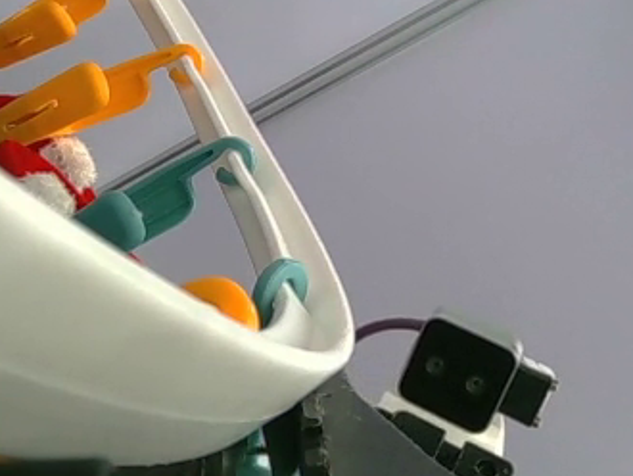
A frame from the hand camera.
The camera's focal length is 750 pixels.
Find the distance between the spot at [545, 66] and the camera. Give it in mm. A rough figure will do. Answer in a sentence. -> Relative to the camera, the spot at [545, 66] sits at a depth of 1083 mm.
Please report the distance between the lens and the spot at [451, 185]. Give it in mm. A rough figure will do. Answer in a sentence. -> The photo places the spot at [451, 185] at a depth of 1058 mm.
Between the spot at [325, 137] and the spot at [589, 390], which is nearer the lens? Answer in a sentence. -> Of the spot at [589, 390] and the spot at [325, 137], the shallower in depth is the spot at [589, 390].
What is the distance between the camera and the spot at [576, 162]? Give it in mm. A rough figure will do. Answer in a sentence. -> The spot at [576, 162] appears at a camera distance of 1026 mm.
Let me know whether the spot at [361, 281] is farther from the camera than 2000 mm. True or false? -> false
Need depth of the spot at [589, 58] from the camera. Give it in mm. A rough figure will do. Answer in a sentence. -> The spot at [589, 58] is at a depth of 1069 mm.
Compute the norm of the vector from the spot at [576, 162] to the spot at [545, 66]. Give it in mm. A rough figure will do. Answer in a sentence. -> The real-world distance between the spot at [576, 162] and the spot at [545, 66] is approximately 155 mm.
